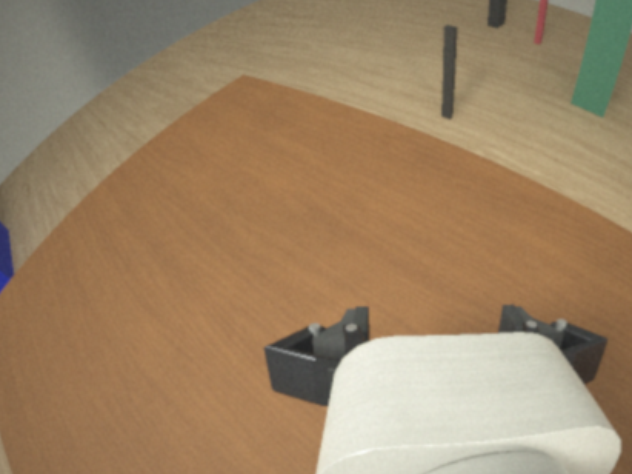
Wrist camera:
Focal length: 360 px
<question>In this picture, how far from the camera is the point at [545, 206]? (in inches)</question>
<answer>11.4 in</answer>
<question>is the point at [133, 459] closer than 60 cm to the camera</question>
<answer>yes</answer>
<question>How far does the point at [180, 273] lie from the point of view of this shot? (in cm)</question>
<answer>33.8 cm</answer>
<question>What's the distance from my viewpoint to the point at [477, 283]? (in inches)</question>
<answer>10.3 in</answer>
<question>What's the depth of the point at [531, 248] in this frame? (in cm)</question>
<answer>26.7 cm</answer>
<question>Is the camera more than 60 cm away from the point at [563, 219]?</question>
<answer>no</answer>
